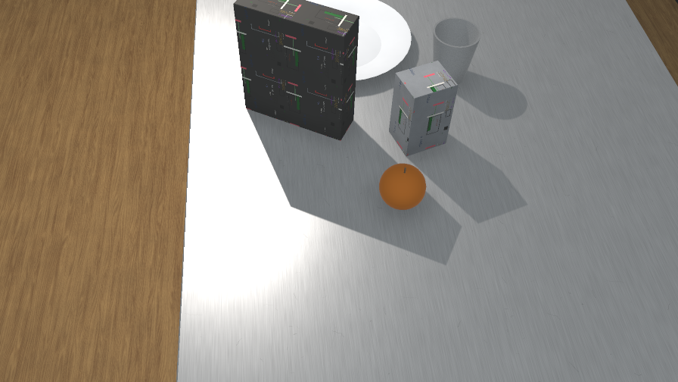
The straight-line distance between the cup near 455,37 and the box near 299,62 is 321 mm.
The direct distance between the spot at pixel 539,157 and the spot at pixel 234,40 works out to 584 mm.
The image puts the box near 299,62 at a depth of 997 mm.
